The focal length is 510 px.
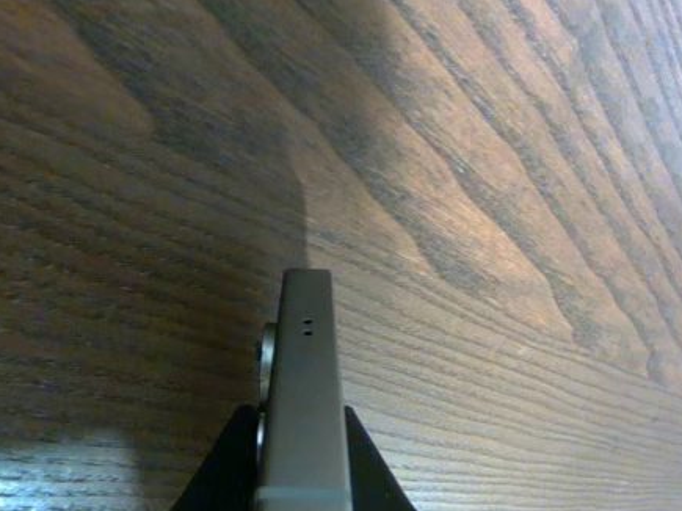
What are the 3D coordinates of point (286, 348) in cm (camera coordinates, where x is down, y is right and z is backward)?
(1.3, -0.7, -6.8)

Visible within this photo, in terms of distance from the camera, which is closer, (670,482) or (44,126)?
(44,126)

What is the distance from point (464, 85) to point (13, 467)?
0.115 metres

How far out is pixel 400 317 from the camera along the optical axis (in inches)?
4.94

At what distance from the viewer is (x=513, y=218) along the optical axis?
0.143m

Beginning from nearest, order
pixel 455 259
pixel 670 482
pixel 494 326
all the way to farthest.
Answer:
pixel 455 259 → pixel 494 326 → pixel 670 482

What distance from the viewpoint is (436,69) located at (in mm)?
109

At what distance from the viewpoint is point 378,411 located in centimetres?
13.1

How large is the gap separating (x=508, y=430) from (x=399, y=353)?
0.073 m

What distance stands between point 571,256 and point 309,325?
123 mm

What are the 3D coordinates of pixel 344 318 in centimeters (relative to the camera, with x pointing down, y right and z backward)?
(1.4, 0.0, -11.4)

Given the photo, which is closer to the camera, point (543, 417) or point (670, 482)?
point (543, 417)

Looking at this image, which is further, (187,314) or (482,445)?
(482,445)

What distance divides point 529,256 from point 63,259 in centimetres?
12.5

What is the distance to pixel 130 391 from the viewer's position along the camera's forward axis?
0.285 feet

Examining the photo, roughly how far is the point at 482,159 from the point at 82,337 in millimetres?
97

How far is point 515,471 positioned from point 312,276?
0.139m

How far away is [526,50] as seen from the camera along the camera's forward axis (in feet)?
0.411

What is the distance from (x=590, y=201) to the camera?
0.166 metres

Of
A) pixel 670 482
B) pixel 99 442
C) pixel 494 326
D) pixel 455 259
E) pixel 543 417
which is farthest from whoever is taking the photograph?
pixel 670 482

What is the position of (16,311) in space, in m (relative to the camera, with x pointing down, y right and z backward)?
(0.008, -0.048, -0.071)

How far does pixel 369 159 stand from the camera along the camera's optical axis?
10.5cm

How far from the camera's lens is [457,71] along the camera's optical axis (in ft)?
0.371
